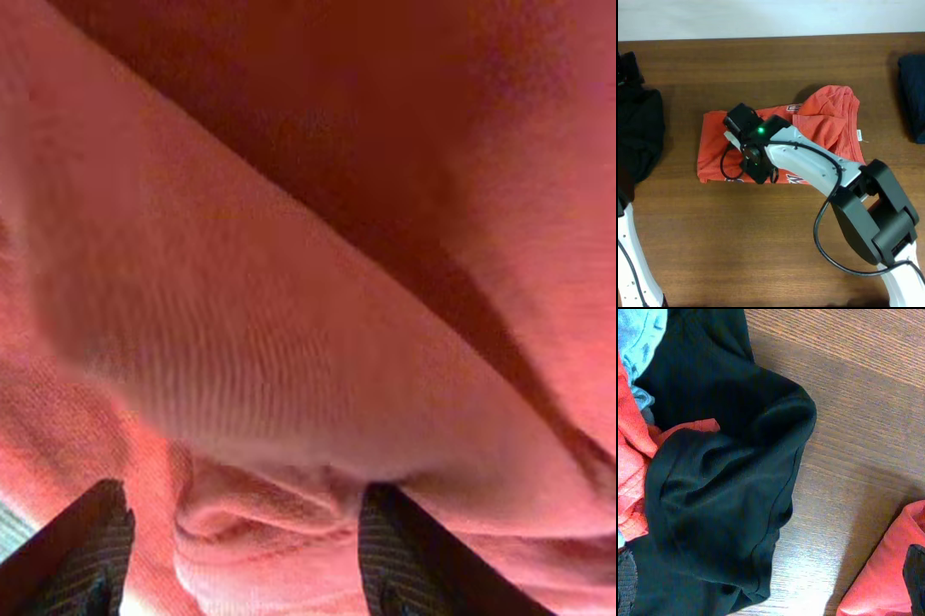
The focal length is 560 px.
Q: Tell me how much farther the gripper must advance to line up with the orange-red cloth at (387, 257). (in millimeters)
A: 10 millimeters.
Q: Where do I need to move, side to side and up and down, to be pointing at the orange-red cloth at (387, 257)?
A) left by 22 millimeters, then up by 42 millimeters
B) left by 22 millimeters, then down by 42 millimeters
C) right by 22 millimeters, then up by 42 millimeters
D) right by 22 millimeters, then down by 42 millimeters
A: C) right by 22 millimeters, then up by 42 millimeters
